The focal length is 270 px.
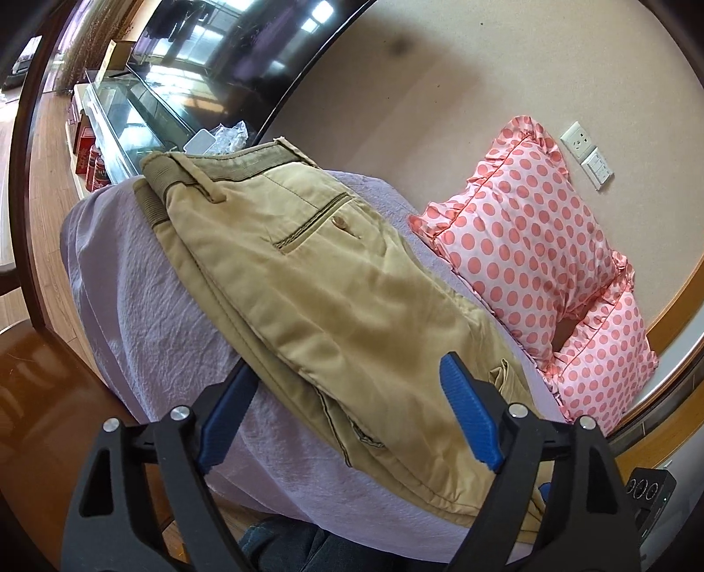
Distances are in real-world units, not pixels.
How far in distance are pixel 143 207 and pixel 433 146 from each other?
26.19 inches

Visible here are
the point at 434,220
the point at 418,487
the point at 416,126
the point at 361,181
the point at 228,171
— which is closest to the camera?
the point at 418,487

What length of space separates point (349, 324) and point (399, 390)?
0.041m

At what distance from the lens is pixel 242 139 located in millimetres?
537

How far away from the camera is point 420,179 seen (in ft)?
2.112

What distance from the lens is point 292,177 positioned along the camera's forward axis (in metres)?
0.204

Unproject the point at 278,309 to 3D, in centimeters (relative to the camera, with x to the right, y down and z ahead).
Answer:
(-3.0, 0.9, 10.9)

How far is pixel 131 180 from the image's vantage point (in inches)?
4.75

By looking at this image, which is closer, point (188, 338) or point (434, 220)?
point (188, 338)

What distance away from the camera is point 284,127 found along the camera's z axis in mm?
715

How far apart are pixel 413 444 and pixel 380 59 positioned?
82.4 centimetres

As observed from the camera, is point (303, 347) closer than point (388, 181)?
Yes

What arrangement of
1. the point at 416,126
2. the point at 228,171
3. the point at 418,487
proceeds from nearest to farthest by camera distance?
the point at 418,487 < the point at 228,171 < the point at 416,126

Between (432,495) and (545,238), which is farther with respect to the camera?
(545,238)

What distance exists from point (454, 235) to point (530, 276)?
188 millimetres

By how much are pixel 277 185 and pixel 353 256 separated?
3.21 inches

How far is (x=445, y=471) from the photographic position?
0.372ft

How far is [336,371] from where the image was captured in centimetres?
10.5

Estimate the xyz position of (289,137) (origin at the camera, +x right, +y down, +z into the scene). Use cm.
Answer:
(-19.1, -46.0, 72.4)

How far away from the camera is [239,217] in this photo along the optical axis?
0.140 meters

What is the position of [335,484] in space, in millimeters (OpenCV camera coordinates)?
(-9, 113, 125)

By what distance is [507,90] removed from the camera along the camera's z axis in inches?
18.18

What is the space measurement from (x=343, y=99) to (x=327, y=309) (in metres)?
0.733
